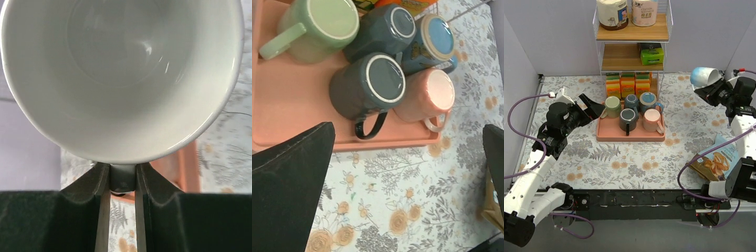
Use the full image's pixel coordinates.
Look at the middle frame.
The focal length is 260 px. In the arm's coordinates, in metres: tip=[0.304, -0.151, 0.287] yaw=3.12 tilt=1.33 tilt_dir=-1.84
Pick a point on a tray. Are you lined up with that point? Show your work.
Tray: at (280, 123)
Where the gripper would land if lowered straight down: (267, 162)
Gap right in the picture ≈ 0.002 m
Gap up in the picture ≈ 0.049 m
Picture right, in the arm's axes = (cos(yaw), sin(yaw)) = (cos(3.12), sin(3.12)) = (-1.000, 0.022)
Picture up, in the arm's axes = (-sin(yaw), cos(yaw)) = (-0.022, -1.000)
Move = gap right × picture right + gap up × picture up = 0.002 × (-1.000, 0.022) + 0.049 × (-0.022, -1.000) = (-0.003, -0.049) m
Target = tip + move = (0.304, -0.151) + (-0.003, -0.049) = (0.301, -0.200) m
Distance to move = √((-0.003)² + (-0.049)²) = 0.049 m
Lined up (within 0.02 m)? 0.049 ≥ 0.02, so no
